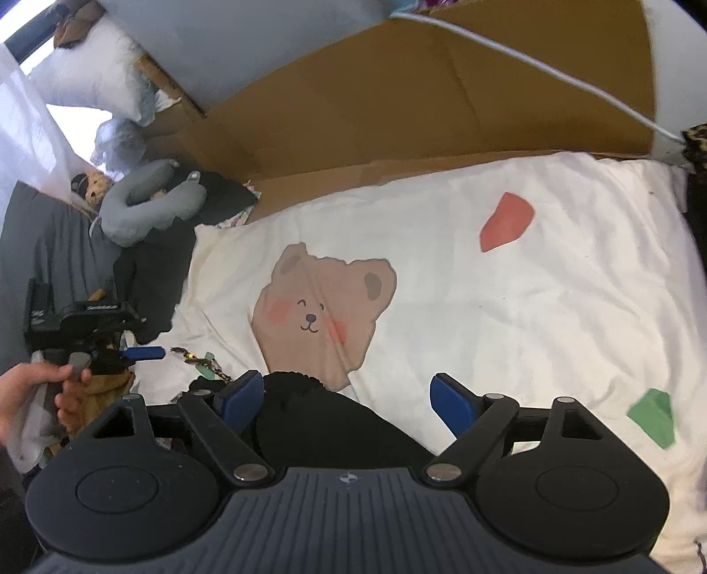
1. In this image, which is closer: the spot at [276, 103] or the spot at [522, 365]? Answer in JSON.
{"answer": "spot at [522, 365]"}
2. Where along the depth axis is the spot at [283, 206], counting from the camera, in cm? Answer in JSON.
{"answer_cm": 61.4}
3. Along the viewing direction, how far away is the spot at [416, 149], in cm? Answer in JSON.
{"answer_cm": 46.6}
4. Which of the spot at [466, 197] and the spot at [283, 306] is the camera farther from? Answer in JSON.
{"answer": "spot at [283, 306]"}
5. Quick one: depth of the spot at [372, 261], in cm? Answer in JSON.
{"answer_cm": 39.3}
